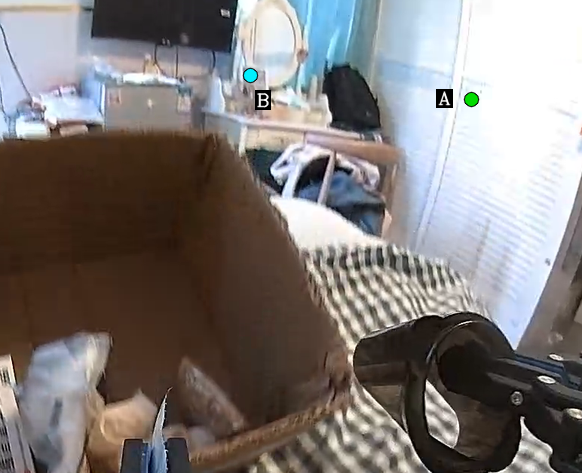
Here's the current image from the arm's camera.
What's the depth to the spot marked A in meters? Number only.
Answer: 2.22
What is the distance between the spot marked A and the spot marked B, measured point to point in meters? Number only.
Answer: 1.13
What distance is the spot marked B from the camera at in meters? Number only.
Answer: 2.21
